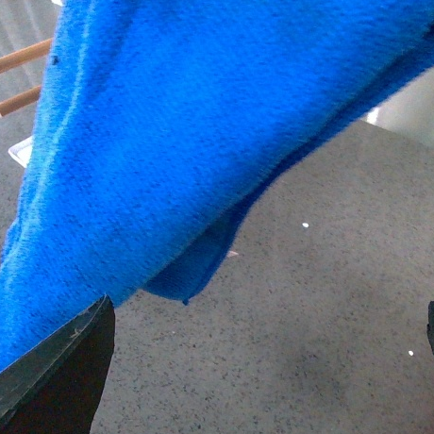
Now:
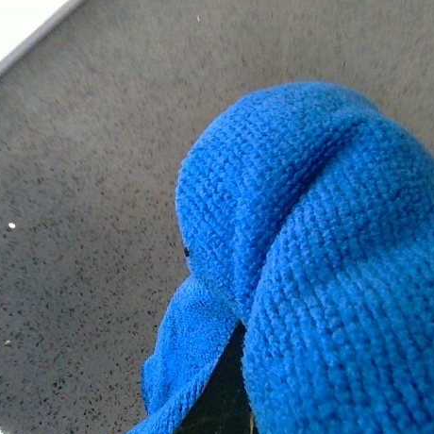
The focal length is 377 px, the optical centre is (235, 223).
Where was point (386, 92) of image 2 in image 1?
[347, 166]
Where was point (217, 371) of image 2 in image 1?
on the gripper
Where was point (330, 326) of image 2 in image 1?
moved
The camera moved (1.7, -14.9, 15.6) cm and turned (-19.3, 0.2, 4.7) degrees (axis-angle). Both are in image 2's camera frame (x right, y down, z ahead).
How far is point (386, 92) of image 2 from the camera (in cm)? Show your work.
Same point in image 1: (347, 166)
Lens distortion: small
With the camera's turn undone = (347, 166) rotated by (19.3, -0.2, -4.7) degrees = (348, 13)
Parallax in y = 13 - 92 = -79 px
Pixels from centre = 13 - 223 = -210 px
Depth = (focal length * move down - pixels from centre * move ahead) / parallax = (377 * (-14.9) - (-210) * 15.6) / (-79) = (-5617.3 - (-3276)) / (-79) = -2341.3 / (-79) = 29.6 cm
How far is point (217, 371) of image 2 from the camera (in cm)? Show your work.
Same point in image 1: it moves with the camera, so can't triangulate
Depth by eye: about 6.7 cm
